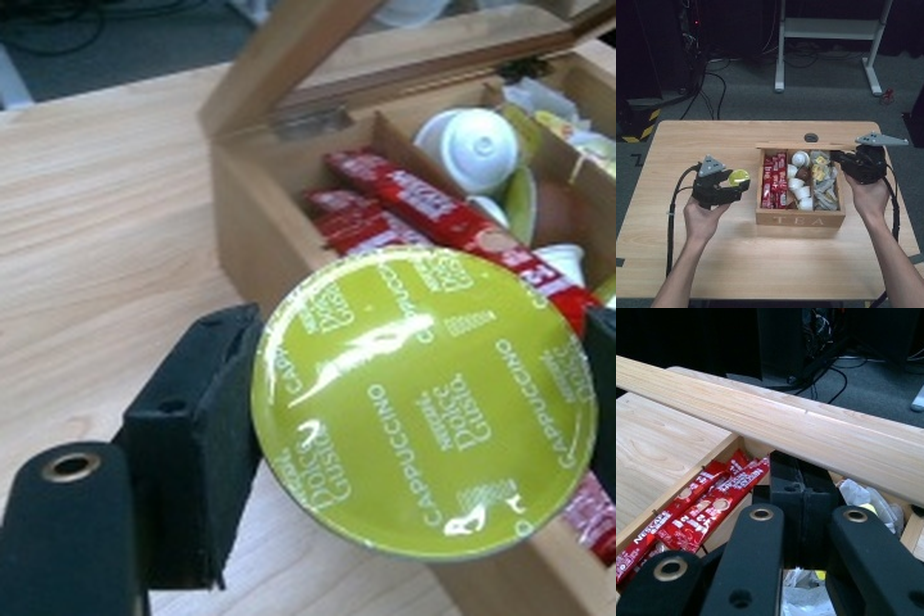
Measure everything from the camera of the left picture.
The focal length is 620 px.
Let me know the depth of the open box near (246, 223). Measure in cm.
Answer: About 26.3 cm.
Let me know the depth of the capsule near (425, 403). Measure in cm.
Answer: Roughly 7.9 cm from the viewpoint.
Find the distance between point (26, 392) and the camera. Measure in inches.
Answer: Point (26, 392) sits about 10.5 in away.
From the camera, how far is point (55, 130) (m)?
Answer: Its depth is about 0.389 m.
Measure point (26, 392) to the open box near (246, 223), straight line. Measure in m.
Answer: approx 0.116 m
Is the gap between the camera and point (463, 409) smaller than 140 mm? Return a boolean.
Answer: true
